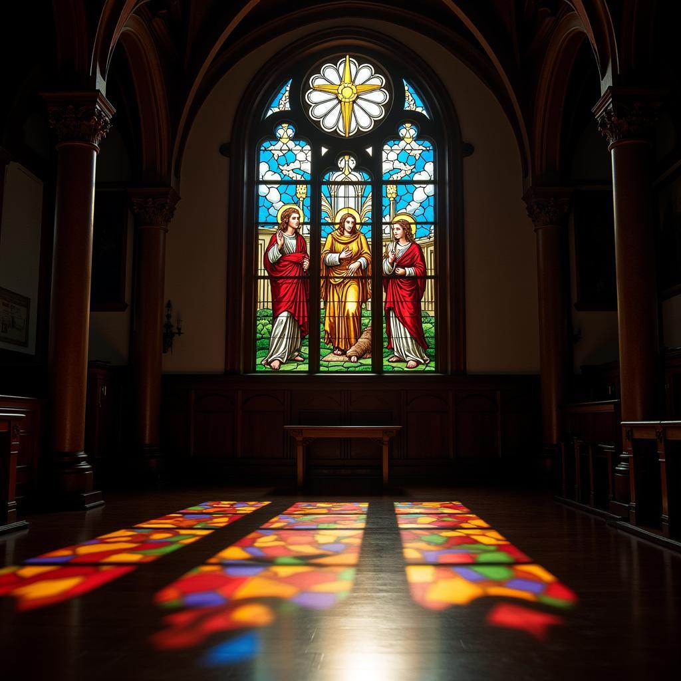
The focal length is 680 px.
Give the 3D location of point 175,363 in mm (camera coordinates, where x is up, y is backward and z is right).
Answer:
(-359, -10562, -2573)

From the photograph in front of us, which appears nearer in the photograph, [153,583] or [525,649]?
[525,649]

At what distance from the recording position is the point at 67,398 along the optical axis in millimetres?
6836

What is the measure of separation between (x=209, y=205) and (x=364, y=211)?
2.54 m

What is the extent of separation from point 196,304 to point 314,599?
25.7ft

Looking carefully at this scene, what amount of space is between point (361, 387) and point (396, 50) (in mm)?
5693

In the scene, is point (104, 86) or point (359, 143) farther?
point (359, 143)

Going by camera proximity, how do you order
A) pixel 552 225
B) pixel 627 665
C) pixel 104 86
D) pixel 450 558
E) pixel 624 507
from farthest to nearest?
1. pixel 552 225
2. pixel 104 86
3. pixel 624 507
4. pixel 450 558
5. pixel 627 665

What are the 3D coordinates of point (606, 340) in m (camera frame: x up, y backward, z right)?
(-0.01, -10.34, 4.06)

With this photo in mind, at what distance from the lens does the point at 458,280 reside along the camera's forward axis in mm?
10727

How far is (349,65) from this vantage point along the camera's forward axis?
11.6m

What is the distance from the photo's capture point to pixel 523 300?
10695 millimetres

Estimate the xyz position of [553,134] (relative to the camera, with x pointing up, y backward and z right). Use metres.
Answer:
(3.08, -10.07, 3.18)

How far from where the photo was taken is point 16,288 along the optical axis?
30.9 ft

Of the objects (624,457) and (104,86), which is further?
(104,86)

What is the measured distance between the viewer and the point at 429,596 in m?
3.49

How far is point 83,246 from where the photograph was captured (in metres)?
7.09

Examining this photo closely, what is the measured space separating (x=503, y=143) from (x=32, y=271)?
7605 mm

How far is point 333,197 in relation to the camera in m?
11.2

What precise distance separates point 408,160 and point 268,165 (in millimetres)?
2343

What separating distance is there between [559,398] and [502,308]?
177 cm

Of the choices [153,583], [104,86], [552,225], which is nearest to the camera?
[153,583]

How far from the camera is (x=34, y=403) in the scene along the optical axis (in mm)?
6641
